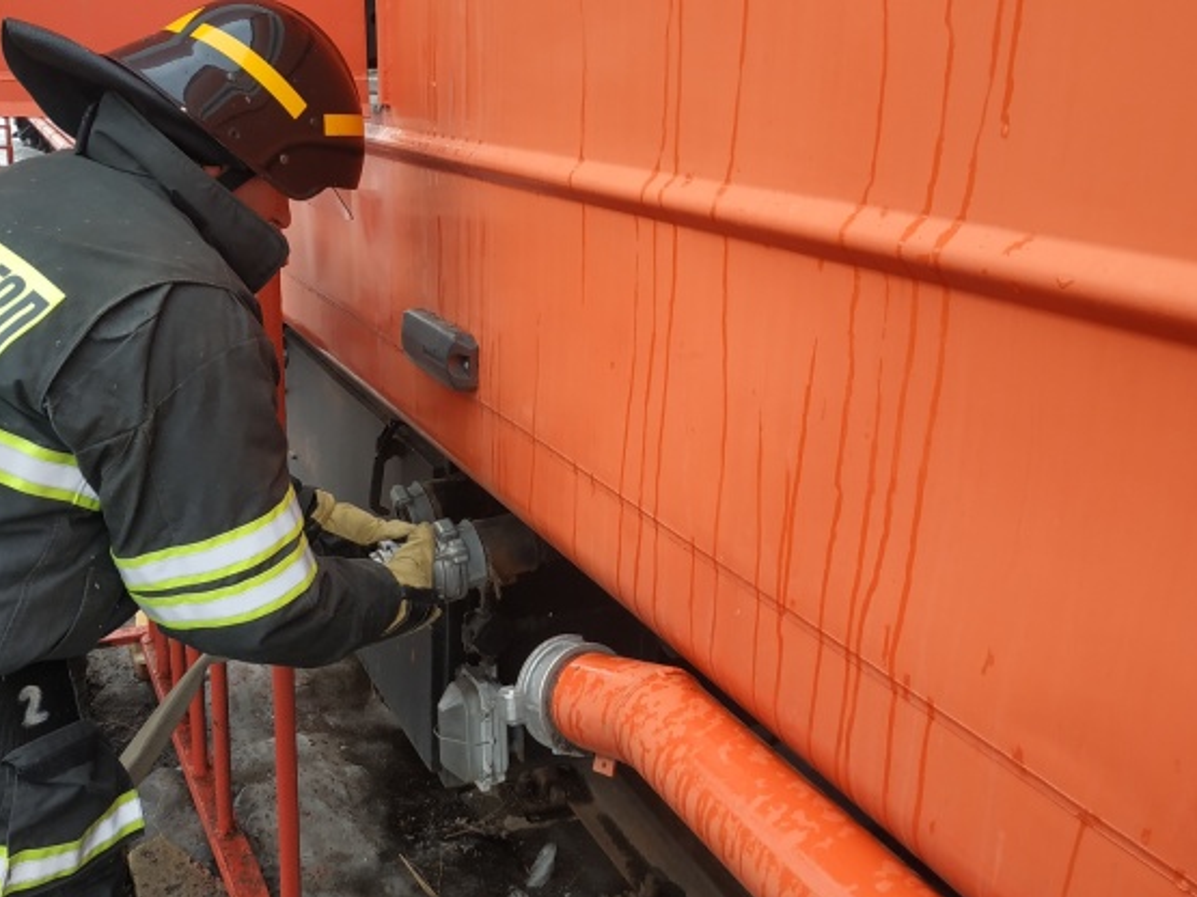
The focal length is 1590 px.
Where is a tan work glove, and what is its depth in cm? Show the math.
Pixel: (415, 578)
Endpoints: (410, 630), (417, 525)
Apparent size = sqrt((417 - 410)^2 + (630 - 525)^2) = 105 px
Physical size: about 11.6 cm
Depth = focal length * physical size / apparent size = 1590 * 11.6 / 105 = 175.7 cm
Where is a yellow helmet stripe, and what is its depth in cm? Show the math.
Pixel: (246, 63)
Endpoints: (182, 18), (307, 108)
Apparent size = sqrt((307 - 182)^2 + (108 - 18)^2) = 154 px
Physical size: about 14.5 cm
Depth = focal length * physical size / apparent size = 1590 * 14.5 / 154 = 149.7 cm
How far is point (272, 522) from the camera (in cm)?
141.2
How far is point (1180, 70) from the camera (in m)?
0.891
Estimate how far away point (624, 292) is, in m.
1.379
